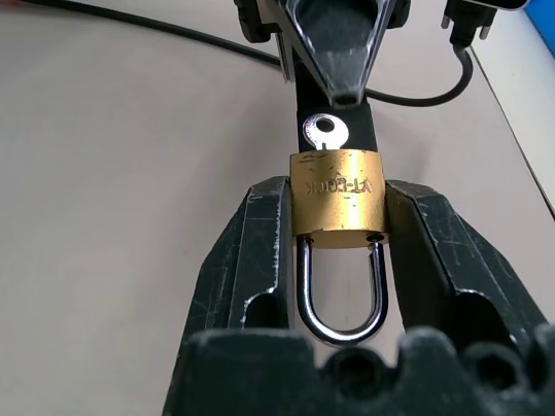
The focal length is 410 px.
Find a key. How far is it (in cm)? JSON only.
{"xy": [325, 131], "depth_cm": 12.3}
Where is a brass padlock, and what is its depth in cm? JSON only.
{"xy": [336, 199], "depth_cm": 9.7}
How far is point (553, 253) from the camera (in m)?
0.27
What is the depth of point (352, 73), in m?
0.08
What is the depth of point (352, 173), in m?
0.10
